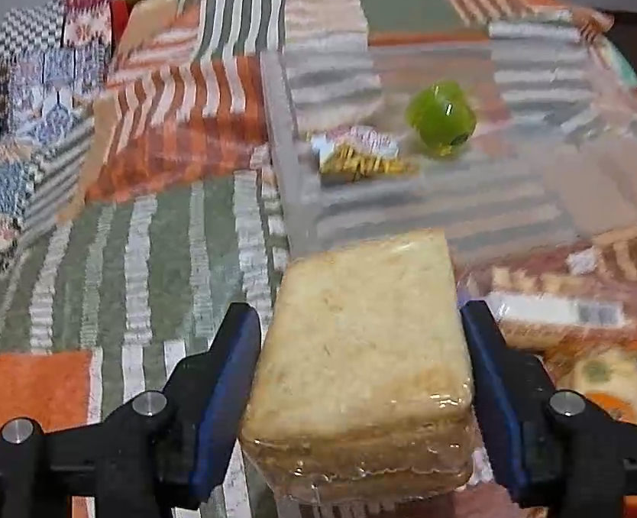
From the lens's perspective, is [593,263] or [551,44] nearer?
[593,263]

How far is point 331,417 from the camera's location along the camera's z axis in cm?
9.4

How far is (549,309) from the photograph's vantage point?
0.22m

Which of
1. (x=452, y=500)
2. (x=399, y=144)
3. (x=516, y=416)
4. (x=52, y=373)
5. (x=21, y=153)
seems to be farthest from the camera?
(x=21, y=153)

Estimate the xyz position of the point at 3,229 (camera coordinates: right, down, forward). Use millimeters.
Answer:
(-416, -23, 517)

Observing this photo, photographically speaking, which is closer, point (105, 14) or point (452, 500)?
point (452, 500)

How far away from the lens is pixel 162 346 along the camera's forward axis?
9.48 inches

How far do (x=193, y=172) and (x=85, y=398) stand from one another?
0.612 ft

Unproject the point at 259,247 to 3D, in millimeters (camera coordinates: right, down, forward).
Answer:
(-35, -7, 273)

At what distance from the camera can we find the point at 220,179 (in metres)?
0.32

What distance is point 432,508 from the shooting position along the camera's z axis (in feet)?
0.59

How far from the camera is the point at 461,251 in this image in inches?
10.48

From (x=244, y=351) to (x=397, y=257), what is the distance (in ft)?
0.18

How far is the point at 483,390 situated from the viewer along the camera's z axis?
88 millimetres

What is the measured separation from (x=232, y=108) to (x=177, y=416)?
33.3 cm

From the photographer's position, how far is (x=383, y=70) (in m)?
0.37

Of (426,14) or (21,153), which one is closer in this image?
(426,14)

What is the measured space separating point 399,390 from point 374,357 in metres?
0.01

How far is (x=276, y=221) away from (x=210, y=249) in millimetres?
44

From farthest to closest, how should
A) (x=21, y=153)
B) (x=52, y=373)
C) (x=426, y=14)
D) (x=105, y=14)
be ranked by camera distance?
(x=105, y=14) → (x=21, y=153) → (x=426, y=14) → (x=52, y=373)

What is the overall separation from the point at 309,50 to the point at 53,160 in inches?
12.49

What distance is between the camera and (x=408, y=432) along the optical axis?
0.296 feet

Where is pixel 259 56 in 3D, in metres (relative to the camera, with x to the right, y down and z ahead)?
(-0.054, -0.173, 0.377)
